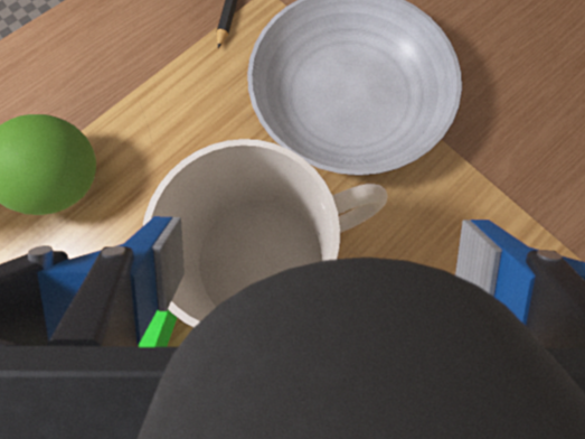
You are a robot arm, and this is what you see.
Along the tool axis, the ball at <37, 164> sits beyond the tool tip by 13.9 cm.
Along the tool axis, the mug sits beyond the tool tip by 17.1 cm.
Along the tool axis, the bowl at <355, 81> sits beyond the tool tip by 23.1 cm.
Along the tool axis, the spot at <506, 6> sits beyond the tool tip by 27.5 cm.
The end effector points straight at the bowl after shifting 4.3 cm right and 3.1 cm up.
To line the gripper up with the spot at <506, 6>, it should move 17.6 cm right and 9.0 cm up.
